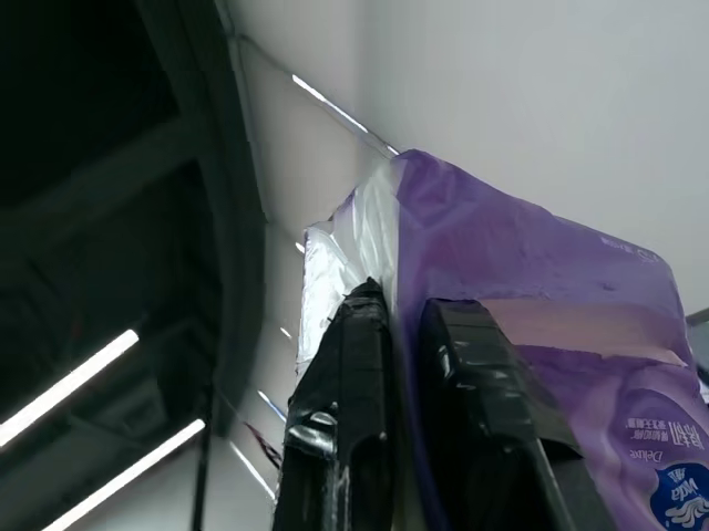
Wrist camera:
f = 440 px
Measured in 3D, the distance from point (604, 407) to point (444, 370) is 2.7 inches.
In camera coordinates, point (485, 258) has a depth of 4.2 inches.
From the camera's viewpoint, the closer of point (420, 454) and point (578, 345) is point (420, 454).
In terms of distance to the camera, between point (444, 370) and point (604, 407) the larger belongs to point (604, 407).
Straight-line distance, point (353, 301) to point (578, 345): 2.5 inches.
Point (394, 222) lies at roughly 3.9 inches from the camera.
